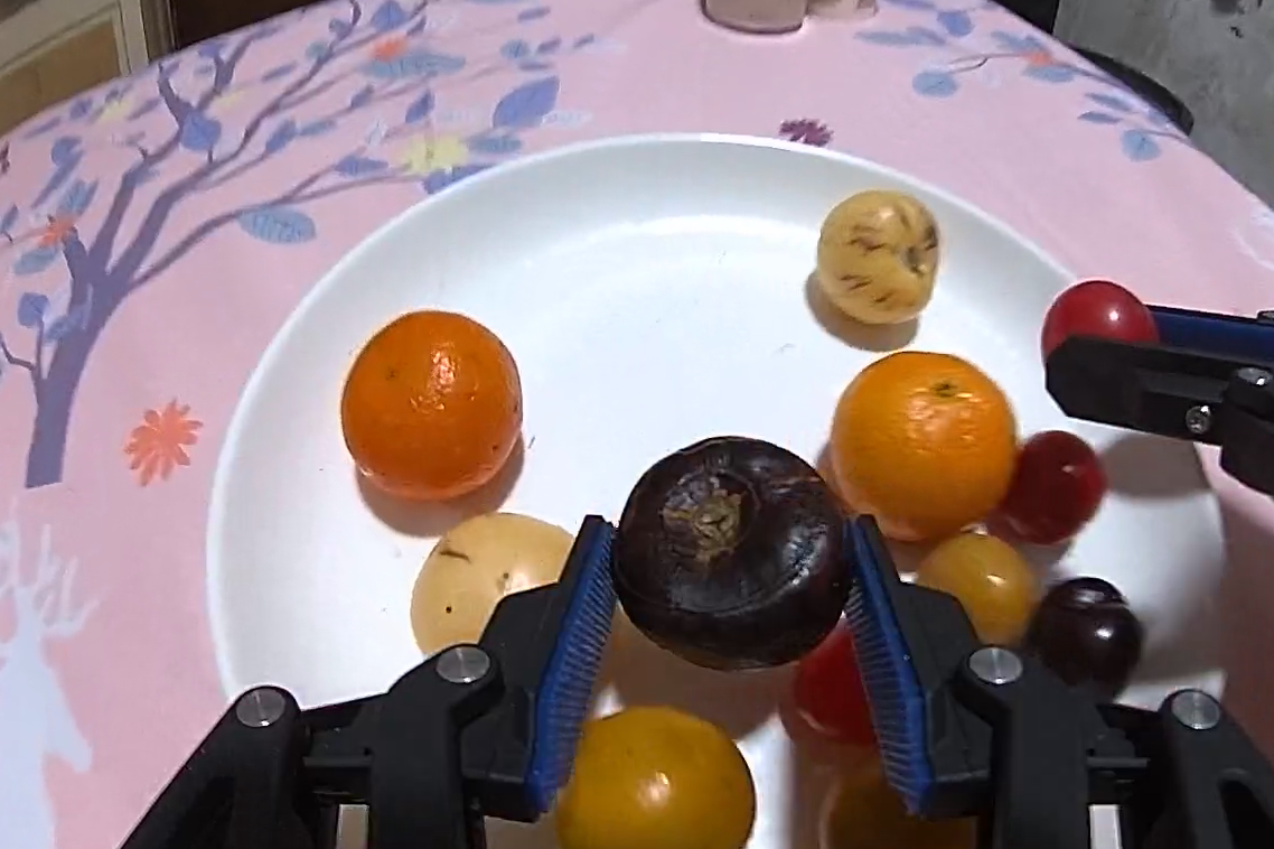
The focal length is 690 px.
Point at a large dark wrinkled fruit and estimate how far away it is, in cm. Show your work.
Position in the image: (727, 550)
Opposite edges: (614, 553), (844, 553)
Size in the image = 844 − 614 = 230 px
True size ≈ 3.7 cm
Distance = focal length × true size / size in the image = 690 × 3.7 / 230 = 11.1 cm
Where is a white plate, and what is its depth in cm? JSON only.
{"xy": [639, 272], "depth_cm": 22.6}
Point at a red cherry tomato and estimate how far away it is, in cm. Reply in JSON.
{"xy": [1094, 308], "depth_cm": 14.3}
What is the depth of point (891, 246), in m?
0.197
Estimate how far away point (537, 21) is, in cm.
38.2
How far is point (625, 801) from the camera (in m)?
0.095
